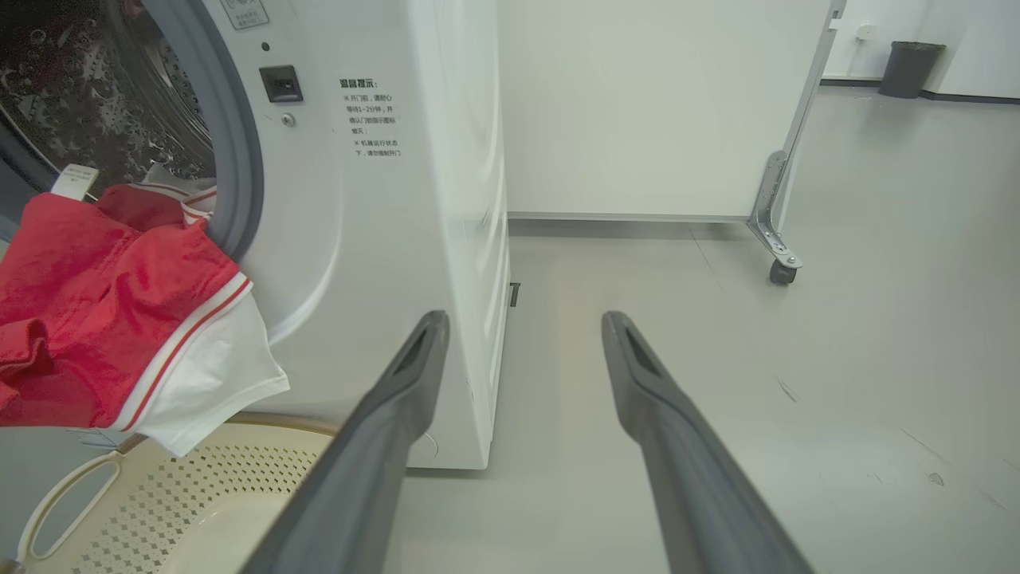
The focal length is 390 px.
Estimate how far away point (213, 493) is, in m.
0.465
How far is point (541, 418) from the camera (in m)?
0.577
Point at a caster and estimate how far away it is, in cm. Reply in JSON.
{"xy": [781, 273], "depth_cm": 79.6}
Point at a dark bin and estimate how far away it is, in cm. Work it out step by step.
Position in the image: (912, 58)
Endpoints: (888, 62), (928, 74)
Span in pixels = sqrt((928 - 888)^2 + (74 - 62)^2) = 42 px
Physical span ≈ 21.2 cm
Depth = focal length * physical span / span in pixels = 390 * 21.2 / 42 = 196.9 cm
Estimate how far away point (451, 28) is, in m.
0.279
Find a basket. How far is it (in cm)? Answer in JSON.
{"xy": [178, 515], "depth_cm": 43.5}
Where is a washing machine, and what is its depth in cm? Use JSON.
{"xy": [313, 100], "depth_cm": 23.9}
